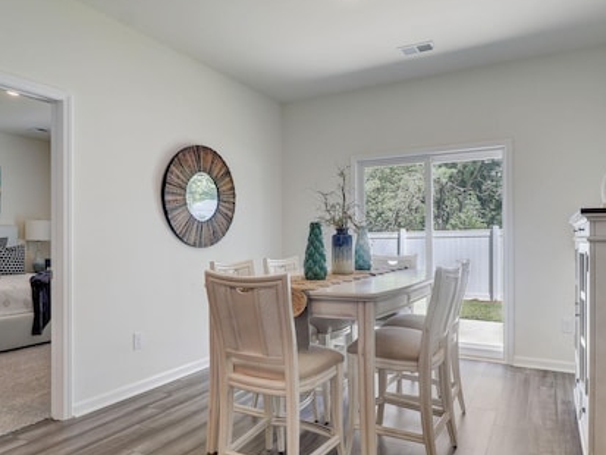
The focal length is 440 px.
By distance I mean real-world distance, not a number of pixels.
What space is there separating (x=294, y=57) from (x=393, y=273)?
2057 millimetres

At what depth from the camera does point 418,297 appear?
2.51m

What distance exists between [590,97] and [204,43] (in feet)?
10.2

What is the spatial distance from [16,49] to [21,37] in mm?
80

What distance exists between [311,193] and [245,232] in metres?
0.89

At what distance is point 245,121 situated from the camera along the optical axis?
14.8 ft

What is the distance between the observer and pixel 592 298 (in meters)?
1.84

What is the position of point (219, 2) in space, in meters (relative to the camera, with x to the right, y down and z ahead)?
(-0.53, -1.45, 2.91)

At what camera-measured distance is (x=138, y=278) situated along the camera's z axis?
3.29 meters

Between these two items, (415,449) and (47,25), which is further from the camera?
(47,25)

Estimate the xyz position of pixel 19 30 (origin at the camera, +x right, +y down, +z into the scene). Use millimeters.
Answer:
(-1615, -1124, 2617)

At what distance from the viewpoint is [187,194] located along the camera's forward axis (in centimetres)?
371

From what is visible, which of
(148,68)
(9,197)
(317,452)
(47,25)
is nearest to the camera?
(317,452)

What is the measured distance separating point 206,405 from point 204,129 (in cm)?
231

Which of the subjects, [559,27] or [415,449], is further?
[559,27]

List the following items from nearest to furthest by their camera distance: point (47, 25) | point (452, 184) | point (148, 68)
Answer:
1. point (47, 25)
2. point (148, 68)
3. point (452, 184)

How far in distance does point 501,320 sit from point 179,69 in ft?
11.6

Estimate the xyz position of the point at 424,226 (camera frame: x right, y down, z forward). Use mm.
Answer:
(1204, -3, 4298)

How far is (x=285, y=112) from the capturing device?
5064 millimetres

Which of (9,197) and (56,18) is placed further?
(9,197)

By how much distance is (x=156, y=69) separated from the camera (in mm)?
3478

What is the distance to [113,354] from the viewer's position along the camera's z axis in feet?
10.1

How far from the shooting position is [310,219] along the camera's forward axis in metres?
4.86
